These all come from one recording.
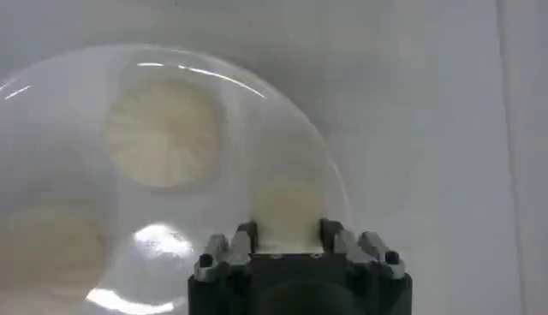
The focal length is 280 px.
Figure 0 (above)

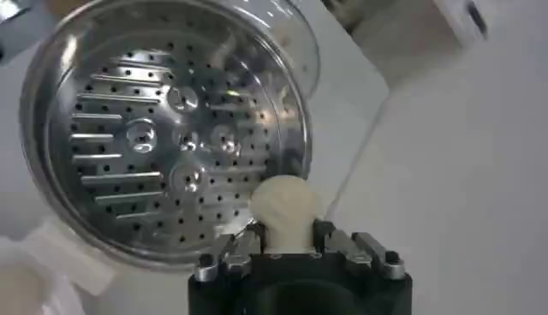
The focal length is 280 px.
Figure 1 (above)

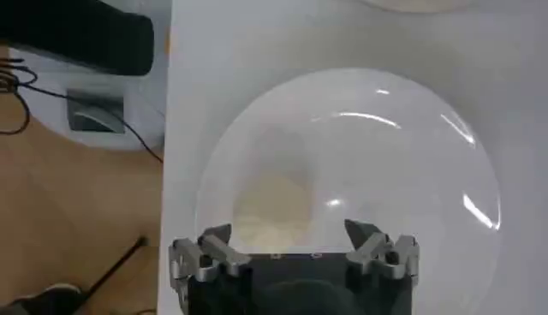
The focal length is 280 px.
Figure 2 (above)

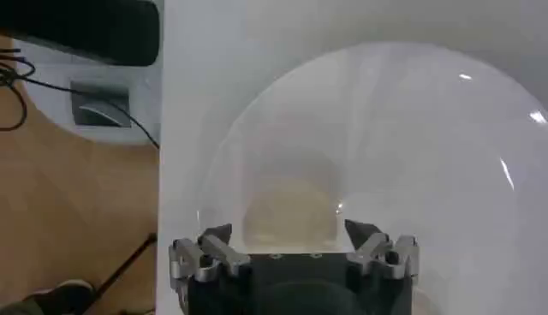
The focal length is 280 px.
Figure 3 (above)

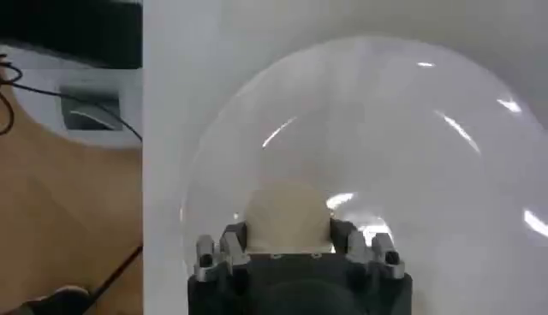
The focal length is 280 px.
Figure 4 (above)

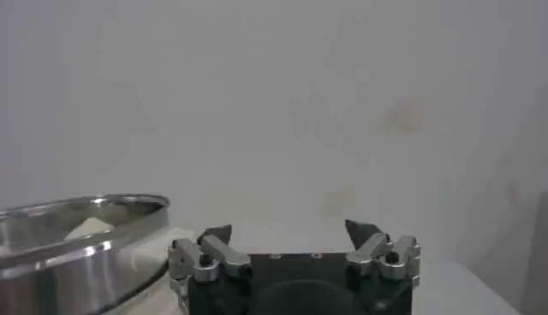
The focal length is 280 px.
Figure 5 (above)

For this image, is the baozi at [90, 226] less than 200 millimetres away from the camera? No.
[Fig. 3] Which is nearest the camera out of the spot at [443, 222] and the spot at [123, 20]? The spot at [443, 222].
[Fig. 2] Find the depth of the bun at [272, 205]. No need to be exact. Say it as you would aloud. Three hundred three millimetres.
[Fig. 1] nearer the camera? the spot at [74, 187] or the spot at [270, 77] The spot at [74, 187].
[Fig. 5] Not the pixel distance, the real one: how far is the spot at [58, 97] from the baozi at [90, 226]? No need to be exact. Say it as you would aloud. Four hundred seventy-one millimetres.
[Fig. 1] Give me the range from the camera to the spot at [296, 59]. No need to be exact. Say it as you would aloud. Six hundred fifty millimetres.
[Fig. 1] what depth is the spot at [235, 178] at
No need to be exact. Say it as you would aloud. Three hundred eighty-six millimetres.
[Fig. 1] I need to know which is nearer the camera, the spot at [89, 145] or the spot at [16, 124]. The spot at [89, 145].
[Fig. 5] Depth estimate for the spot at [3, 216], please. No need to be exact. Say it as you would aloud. Four hundred six millimetres.
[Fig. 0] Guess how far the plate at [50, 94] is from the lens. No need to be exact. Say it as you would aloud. One hundred eighty-eight millimetres.
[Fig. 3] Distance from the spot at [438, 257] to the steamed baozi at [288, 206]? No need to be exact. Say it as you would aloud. One hundred forty millimetres.
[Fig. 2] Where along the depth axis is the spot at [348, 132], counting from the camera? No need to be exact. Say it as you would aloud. Two hundred ninety-four millimetres.
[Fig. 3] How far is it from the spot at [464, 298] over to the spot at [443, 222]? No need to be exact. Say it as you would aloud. Seventy-one millimetres.
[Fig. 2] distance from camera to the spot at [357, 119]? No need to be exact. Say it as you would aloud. Two hundred ninety millimetres.
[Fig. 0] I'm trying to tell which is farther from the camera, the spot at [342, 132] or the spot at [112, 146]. The spot at [342, 132].
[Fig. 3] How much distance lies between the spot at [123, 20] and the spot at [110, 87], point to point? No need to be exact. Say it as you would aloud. One hundred ninety-one millimetres.
